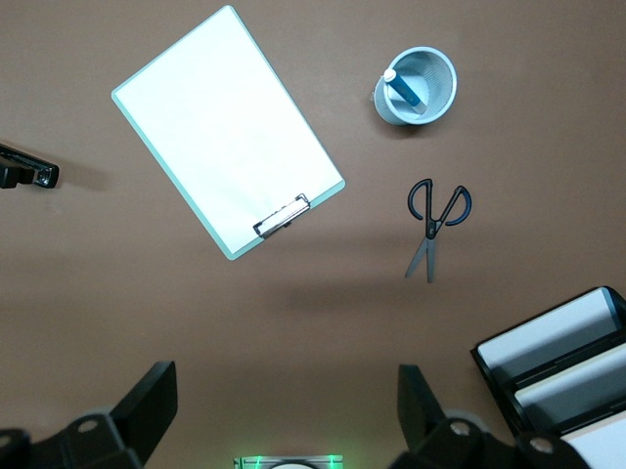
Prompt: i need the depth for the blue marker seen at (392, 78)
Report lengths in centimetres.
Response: 44 centimetres

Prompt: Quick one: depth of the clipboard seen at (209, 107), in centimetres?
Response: 56 centimetres

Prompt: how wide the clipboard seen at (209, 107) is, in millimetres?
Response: 221 millimetres

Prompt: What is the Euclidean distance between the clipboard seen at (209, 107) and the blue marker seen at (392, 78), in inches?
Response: 11 inches

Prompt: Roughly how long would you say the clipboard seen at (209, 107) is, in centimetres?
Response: 31 centimetres

